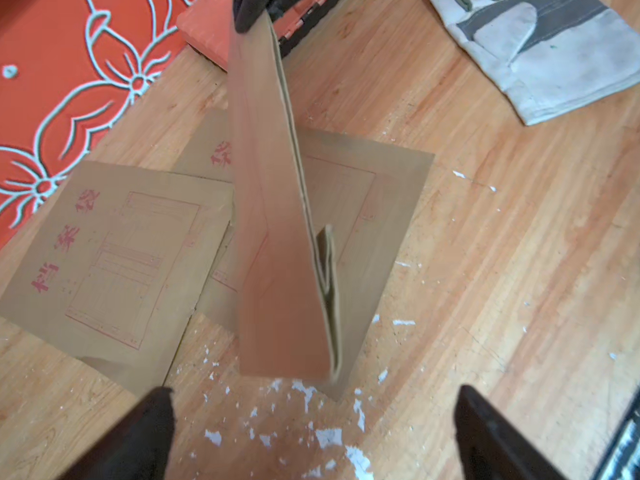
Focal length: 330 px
Q: Describe the move, relative to the hand, that would put the fingertips at the work glove at (546, 37).
A: Right 25.2 cm, up 9.2 cm, forward 33.1 cm
